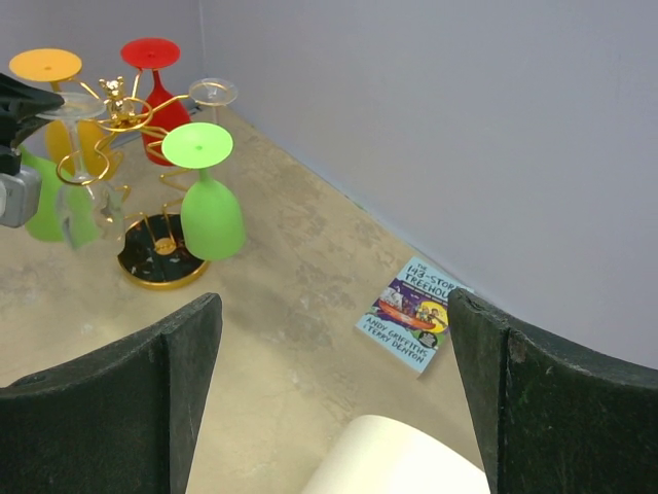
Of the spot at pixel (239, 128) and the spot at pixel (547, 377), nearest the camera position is the spot at pixel (547, 377).
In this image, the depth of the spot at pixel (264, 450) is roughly 557 mm.
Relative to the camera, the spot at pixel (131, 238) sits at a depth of 698 mm.
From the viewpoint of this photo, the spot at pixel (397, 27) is 606 mm away.
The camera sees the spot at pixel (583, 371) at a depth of 72 mm.
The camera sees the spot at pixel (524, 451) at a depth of 90 mm.
